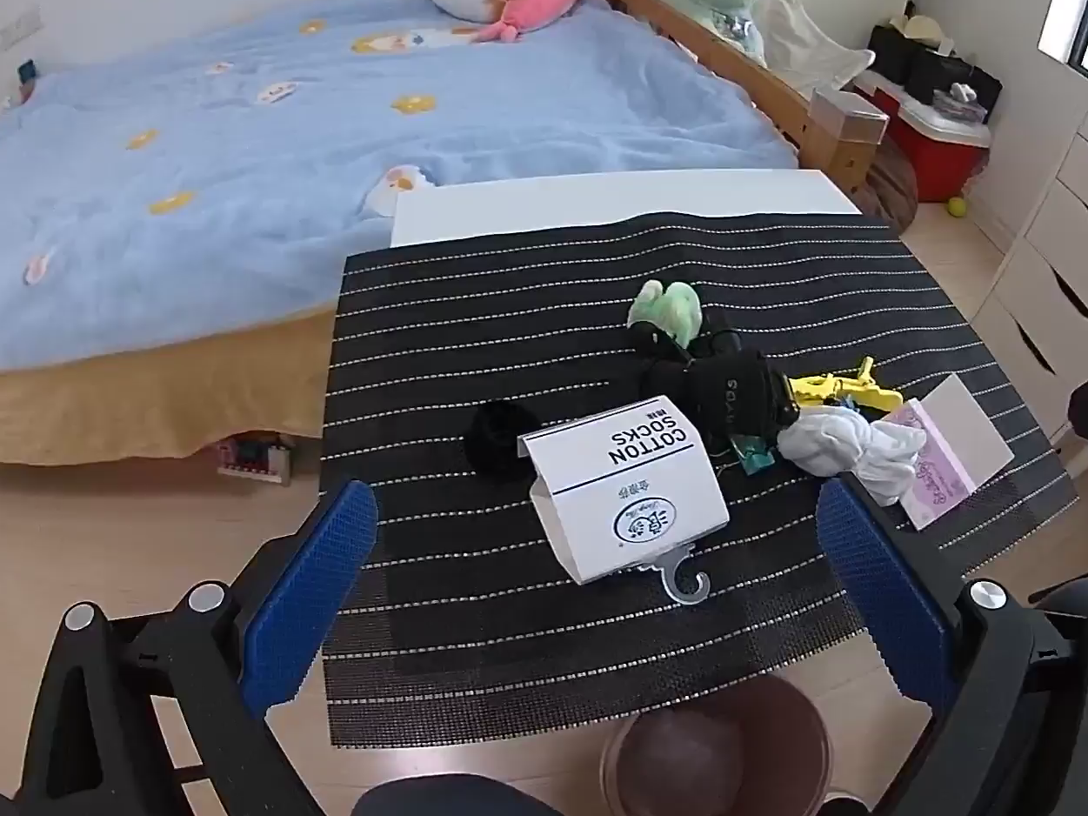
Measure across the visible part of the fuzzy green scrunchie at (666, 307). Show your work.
Physical span ≈ 3.9 cm
Opposite edges: (636, 297), (702, 322)
Span in pixels = sqrt((702 - 636)^2 + (322 - 297)^2) = 71 px
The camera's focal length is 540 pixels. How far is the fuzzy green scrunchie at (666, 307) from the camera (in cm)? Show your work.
Distance = focal length * physical span / span in pixels = 540 * 3.9 / 71 = 29.7 cm
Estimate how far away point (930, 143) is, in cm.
126.0
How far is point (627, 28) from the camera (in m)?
0.896
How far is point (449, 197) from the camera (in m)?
0.396
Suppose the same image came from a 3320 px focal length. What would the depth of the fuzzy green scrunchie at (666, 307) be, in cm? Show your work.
Distance = focal length * physical span / span in pixels = 3320 * 3.9 / 71 = 182.4 cm
